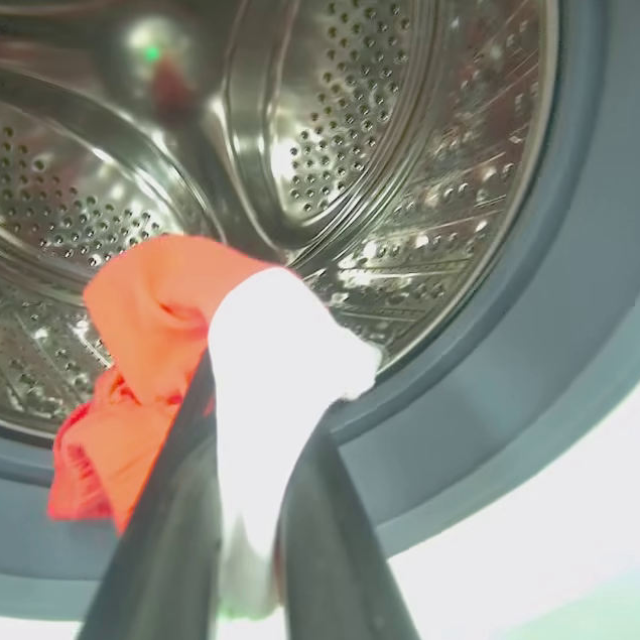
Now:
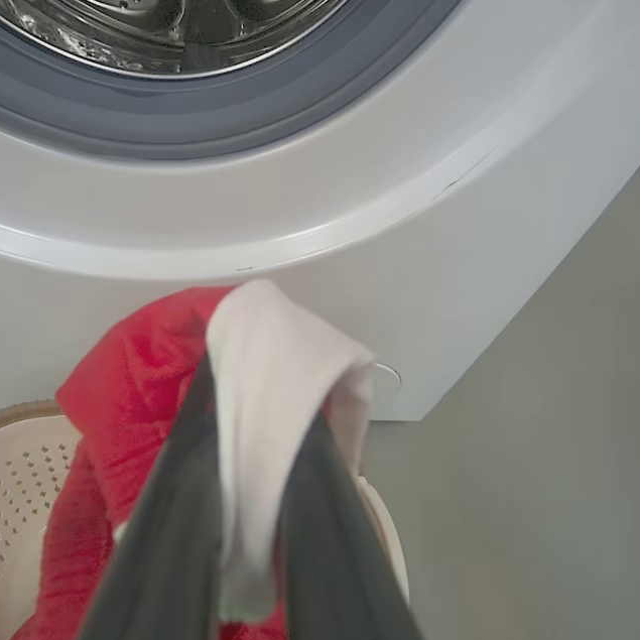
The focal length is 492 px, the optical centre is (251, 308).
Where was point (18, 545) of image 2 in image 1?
out of view
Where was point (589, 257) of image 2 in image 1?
out of view
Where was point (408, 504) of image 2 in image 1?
out of view
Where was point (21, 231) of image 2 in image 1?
out of view
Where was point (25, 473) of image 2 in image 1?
out of view
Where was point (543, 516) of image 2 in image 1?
out of view
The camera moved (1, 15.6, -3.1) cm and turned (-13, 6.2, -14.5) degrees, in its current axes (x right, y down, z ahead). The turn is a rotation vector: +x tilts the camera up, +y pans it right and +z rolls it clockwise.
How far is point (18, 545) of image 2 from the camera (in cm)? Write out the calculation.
In image 1: out of view, so can't triangulate
Depth ≈ 41.9 cm
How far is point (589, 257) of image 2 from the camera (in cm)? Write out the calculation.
In image 1: out of view, so can't triangulate
Depth ≈ 83.7 cm
